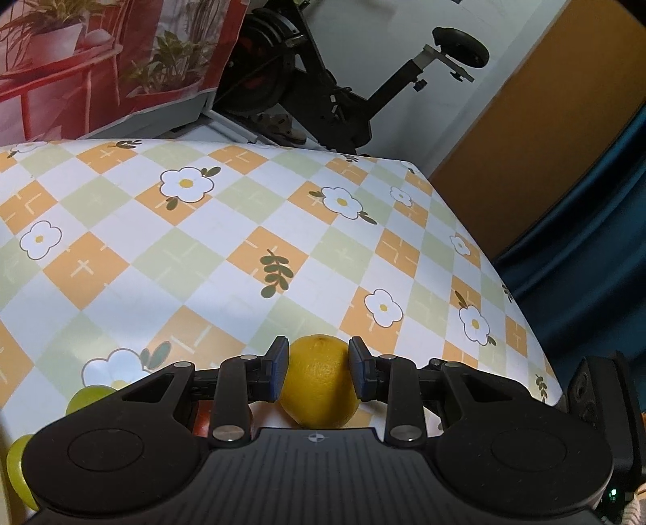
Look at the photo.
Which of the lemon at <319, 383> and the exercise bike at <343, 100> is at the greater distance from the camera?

the exercise bike

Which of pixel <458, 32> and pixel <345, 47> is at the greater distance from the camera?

pixel <345, 47>

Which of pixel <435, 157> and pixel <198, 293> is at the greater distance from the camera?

pixel <435, 157>

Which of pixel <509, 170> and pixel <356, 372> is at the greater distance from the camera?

pixel <509, 170>

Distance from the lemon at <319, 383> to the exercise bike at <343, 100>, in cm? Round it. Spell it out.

ninety-two centimetres

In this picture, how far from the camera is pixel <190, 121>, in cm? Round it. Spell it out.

ninety-five centimetres

